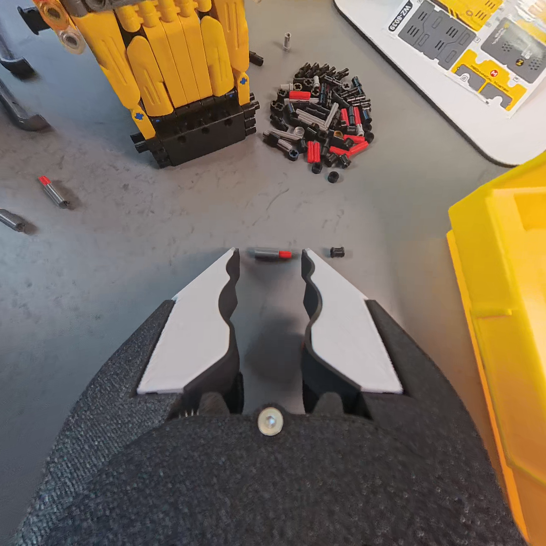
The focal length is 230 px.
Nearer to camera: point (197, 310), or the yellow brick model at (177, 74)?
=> Looks like point (197, 310).
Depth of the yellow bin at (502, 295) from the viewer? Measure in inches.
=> The yellow bin at (502, 295) sits about 4.5 in away.
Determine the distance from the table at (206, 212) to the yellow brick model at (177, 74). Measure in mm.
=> Looks like 74 mm.
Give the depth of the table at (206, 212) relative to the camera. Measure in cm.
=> Roughly 16.0 cm.
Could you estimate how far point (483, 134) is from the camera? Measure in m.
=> That's 0.182 m.
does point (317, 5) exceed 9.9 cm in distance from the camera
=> yes
